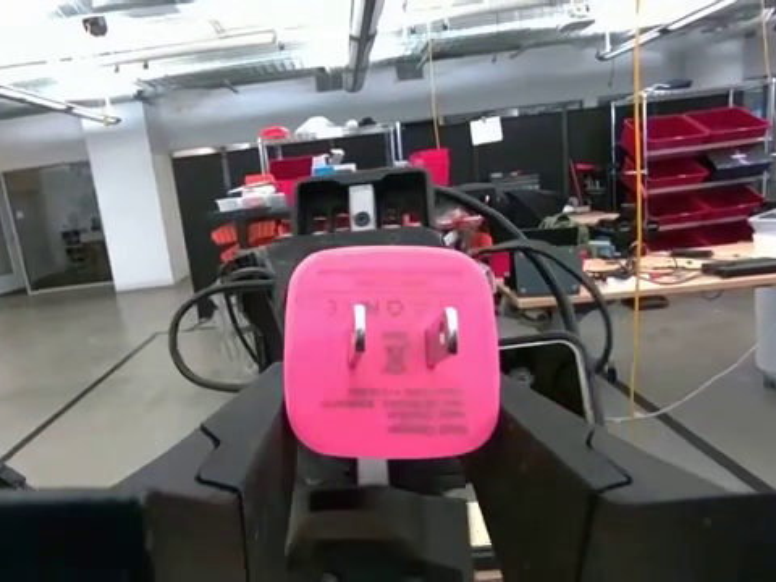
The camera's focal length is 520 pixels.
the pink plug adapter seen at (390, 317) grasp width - 3.4 centimeters
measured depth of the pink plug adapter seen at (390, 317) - 8.5 centimeters
